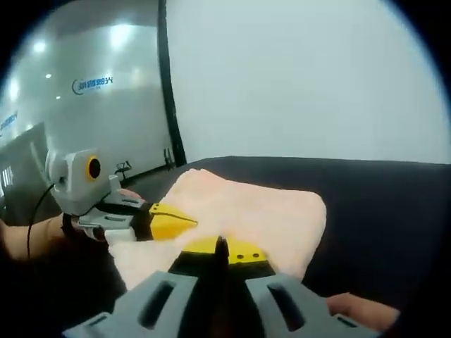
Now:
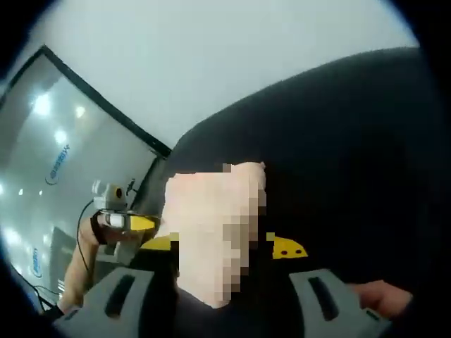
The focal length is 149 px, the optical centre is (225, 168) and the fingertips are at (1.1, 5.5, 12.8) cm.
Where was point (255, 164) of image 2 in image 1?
[316, 195]
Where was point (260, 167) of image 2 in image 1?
[321, 201]
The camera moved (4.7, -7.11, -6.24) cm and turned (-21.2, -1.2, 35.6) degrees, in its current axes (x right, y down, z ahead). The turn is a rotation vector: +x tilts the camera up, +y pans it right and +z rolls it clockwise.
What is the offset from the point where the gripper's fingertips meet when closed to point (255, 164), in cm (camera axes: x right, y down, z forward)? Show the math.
Same point in image 1: (316, 195)
Lens distortion: noticeable, but triangulation still works here
Without the rotation = (316, 195) rotated by (21.2, 1.2, -35.6) degrees = (308, 78)
Parallax in y = 78 − 164 = -86 px
Pixels from centre = 78 − 168 = -90 px
Depth = (focal length × move down − pixels from centre × move ahead) ÷ parallax = (149 × (-7.11) − (-90) × (-6.24)) ÷ (-86) = (-1059.39 − 561.6) ÷ (-86) = -1620.99 ÷ (-86) = 18.8 cm
Right of the camera = (x − centre x) × depth ÷ focal length = (255 − 225) × 18.8 ÷ 149 = 3.8 cm
Down from the camera = (y − centre y) × depth ÷ focal length = (164 − 168) × 18.8 ÷ 149 = -0.5 cm
Offset = (right, down, depth) − fingertips = (3.8, -0.5, 18.8) − (1.1, 5.5, 12.8) = (2.7, -6.0, 6.0) cm
Is that point where the fingertips would close? no
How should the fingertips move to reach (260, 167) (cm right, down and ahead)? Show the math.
Same point in image 1: (321, 201)
Lens distortion: noticeable, but triangulation still works here
Without the rotation = (321, 201) rotated by (21.2, 1.2, -35.6) degrees = (315, 81)
Parallax in y = 81 − 167 = -86 px
Pixels from centre = 81 − 168 = -87 px
Depth = (focal length × move down − pixels from centre × move ahead) ÷ parallax = (149 × (-7.11) − (-87) × (-6.24)) ÷ (-86) = (-1059.39 − 542.88) ÷ (-86) = -1602.27 ÷ (-86) = 18.6 cm
Right of the camera = (x − centre x) × depth ÷ focal length = (260 − 225) × 18.6 ÷ 149 = 4.4 cm
Down from the camera = (y − centre y) × depth ÷ focal length = (167 − 168) × 18.6 ÷ 149 = -0.1 cm
Offset = (right, down, depth) − fingertips = (4.4, -0.1, 18.6) − (1.1, 5.5, 12.8) = (3.3, -5.6, 5.8) cm
Is that point where the fingertips would close? no
